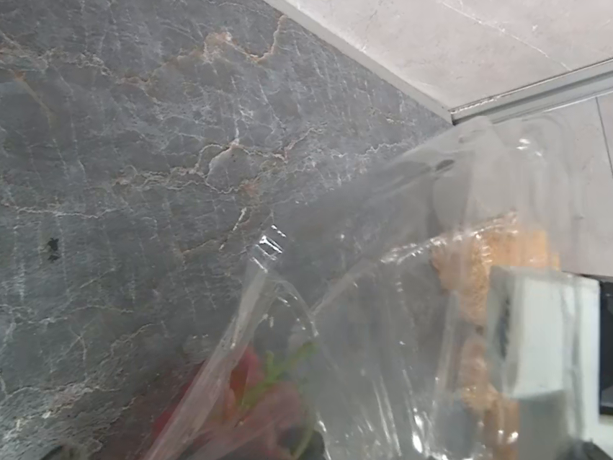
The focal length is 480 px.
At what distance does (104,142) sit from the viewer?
8.79 inches

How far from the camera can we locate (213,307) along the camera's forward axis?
26.1cm

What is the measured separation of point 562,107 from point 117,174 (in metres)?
0.647

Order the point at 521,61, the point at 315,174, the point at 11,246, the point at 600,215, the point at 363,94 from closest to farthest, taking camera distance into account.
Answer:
the point at 11,246 → the point at 315,174 → the point at 363,94 → the point at 521,61 → the point at 600,215

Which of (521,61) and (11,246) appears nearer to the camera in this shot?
(11,246)

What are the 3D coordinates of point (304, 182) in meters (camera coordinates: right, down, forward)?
(-0.001, -0.033, 0.347)

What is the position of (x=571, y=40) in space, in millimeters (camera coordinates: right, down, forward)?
(306, -205, 538)

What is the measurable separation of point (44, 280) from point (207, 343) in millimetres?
87

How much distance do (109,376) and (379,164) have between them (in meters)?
0.310

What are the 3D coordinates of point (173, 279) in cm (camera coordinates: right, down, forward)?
(-6.5, 2.2, 24.2)

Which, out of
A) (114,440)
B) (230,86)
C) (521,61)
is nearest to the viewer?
(114,440)

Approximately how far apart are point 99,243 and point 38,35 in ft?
0.282

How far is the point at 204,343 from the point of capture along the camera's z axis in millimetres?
252

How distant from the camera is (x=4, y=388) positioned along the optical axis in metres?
0.177

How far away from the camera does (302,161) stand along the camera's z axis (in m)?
0.349

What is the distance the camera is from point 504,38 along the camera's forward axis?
512 mm

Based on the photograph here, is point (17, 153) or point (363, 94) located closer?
point (17, 153)

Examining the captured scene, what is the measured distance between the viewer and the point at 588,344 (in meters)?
0.107

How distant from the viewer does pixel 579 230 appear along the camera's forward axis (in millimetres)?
653

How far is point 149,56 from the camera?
25.2 cm

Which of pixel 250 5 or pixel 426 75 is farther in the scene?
pixel 426 75

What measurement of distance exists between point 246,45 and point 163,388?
206 millimetres

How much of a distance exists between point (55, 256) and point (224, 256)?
9.2 cm
